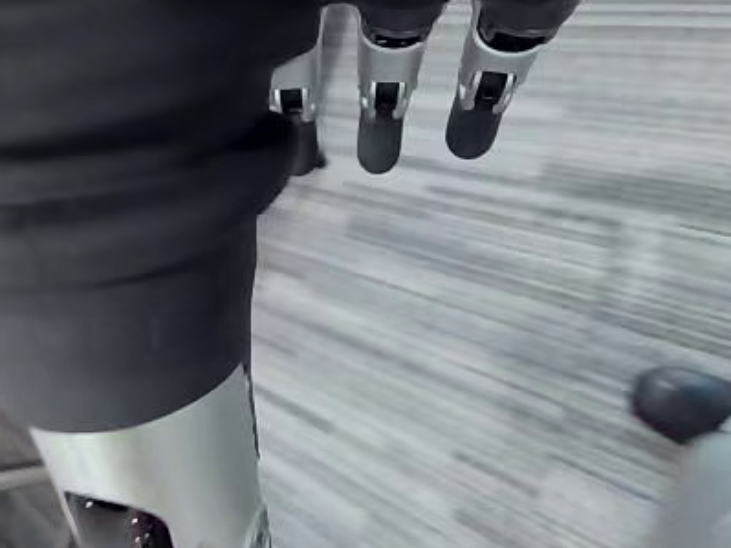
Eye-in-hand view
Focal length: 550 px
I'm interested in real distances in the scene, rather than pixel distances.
The segment joining point (506, 286) and point (387, 306) has a length of 14.6 centimetres.
Between point (695, 213) and point (387, 306), the one that comes first in depth is point (695, 213).
The scene depth at point (158, 255) is 5.5 centimetres.
The camera sees point (270, 418) at a depth of 75.9 centimetres.
Checking point (506, 154) against point (654, 374), the one with less depth is point (654, 374).
